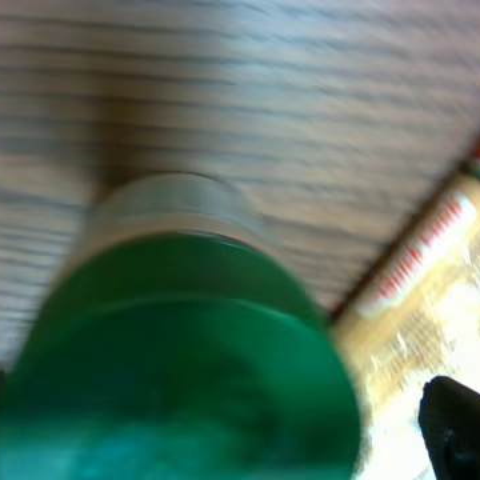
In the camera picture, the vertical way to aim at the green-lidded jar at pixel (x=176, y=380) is up.
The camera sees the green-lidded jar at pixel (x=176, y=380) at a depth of 69mm.
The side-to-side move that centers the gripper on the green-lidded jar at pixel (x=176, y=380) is 6mm to the left.
